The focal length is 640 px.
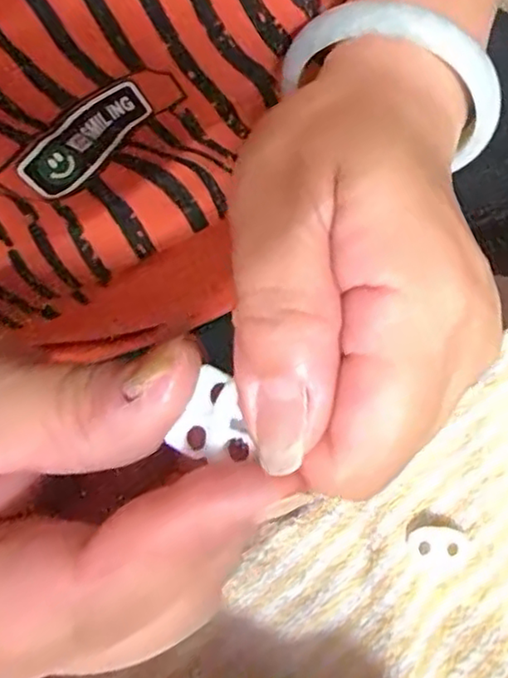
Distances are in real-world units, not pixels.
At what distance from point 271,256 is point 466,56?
3.75 inches

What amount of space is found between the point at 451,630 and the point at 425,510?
0.04 metres

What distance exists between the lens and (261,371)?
12.6cm

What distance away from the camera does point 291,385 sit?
0.12 metres

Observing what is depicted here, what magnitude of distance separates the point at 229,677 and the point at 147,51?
0.20 meters

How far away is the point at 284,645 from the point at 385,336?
0.16 m

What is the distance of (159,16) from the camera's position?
184mm

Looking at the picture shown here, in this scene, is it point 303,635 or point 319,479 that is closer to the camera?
point 319,479

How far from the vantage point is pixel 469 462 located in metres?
0.25

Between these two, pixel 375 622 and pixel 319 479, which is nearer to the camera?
pixel 319 479

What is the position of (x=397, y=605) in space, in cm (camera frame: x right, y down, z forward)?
(5.1, 9.2, 23.5)

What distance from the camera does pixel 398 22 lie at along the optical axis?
0.546 ft

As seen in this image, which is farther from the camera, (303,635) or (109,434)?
(303,635)

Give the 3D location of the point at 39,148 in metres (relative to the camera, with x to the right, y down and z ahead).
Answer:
(-0.062, -0.056, 0.186)

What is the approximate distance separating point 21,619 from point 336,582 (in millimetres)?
143

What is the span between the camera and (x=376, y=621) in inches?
9.32

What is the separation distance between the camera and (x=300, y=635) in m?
0.24

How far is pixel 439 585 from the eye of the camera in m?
0.24

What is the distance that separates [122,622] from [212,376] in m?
0.05

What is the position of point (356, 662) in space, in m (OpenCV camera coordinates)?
(0.037, 0.110, 0.234)

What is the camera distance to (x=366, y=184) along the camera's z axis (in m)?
0.13
